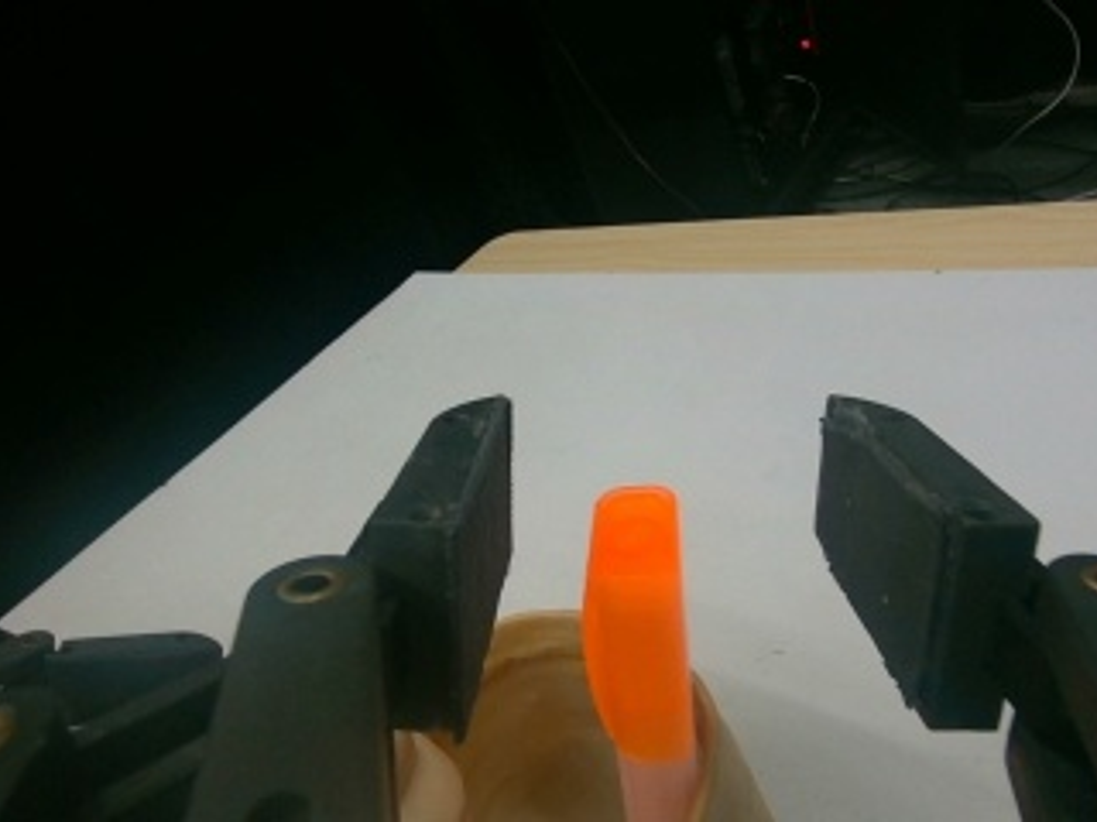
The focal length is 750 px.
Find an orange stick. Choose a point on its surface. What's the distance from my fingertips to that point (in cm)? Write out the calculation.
Where the fingertips would meet: at (657, 466), depth ≈ 11.2 cm
Orange stick: at (639, 645), depth ≈ 11.2 cm
Forward = object depth - fingertip depth = 11.2 - 11.2 = 0.0 cm
Right of the fingertips ≈ -0.3 cm
Down from the fingertips ≈ 2.7 cm
Distance = sqrt(forward^2 + right^2 + down^2) = sqrt(0.0^2 + (-0.3)^2 + 2.7^2) = 2.7 cm
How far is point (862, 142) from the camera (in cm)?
182.9
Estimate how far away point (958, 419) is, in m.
0.28
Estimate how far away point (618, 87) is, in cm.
140.0
